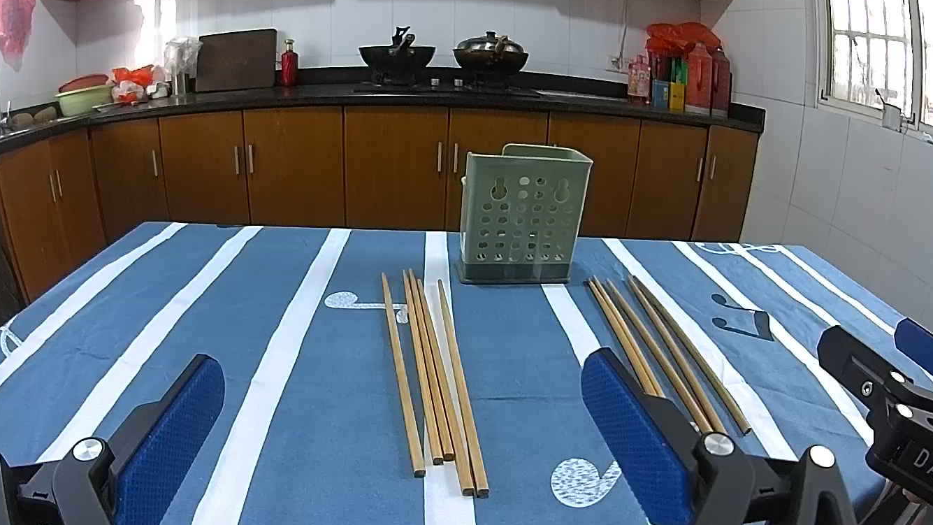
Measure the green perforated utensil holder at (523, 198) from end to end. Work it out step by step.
Physical size ~ 15.8 cm
Opposite edges: (519, 283), (529, 145)
Apparent size = sqrt((529 - 519)**2 + (283 - 145)**2) = 138 px
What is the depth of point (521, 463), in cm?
24.0
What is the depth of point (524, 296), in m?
0.45
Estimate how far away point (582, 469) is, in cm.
23.1
